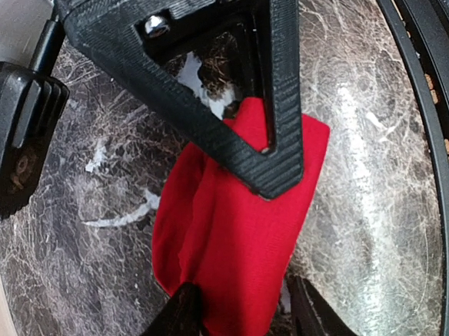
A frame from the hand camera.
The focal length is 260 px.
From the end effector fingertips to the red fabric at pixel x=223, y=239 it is 1.0 inches.
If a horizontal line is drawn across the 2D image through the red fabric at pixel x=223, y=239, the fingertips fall below it.
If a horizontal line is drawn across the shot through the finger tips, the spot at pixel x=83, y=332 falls below it.
